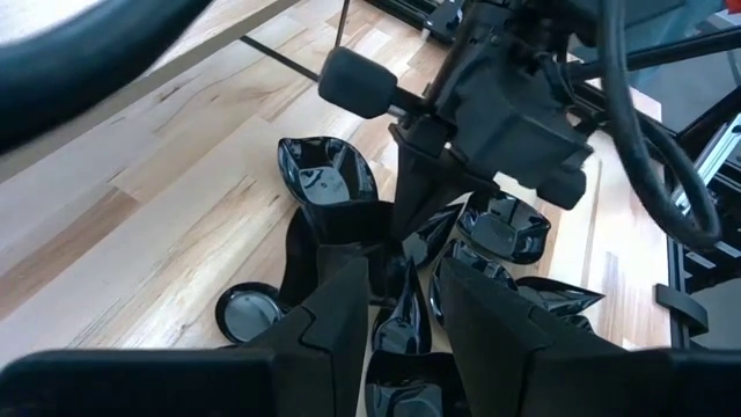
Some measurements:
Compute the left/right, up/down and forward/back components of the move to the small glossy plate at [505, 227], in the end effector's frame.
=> 12.2 centimetres to the right, 8.8 centimetres down, 25.3 centimetres forward
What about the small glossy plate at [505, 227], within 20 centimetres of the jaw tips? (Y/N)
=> N
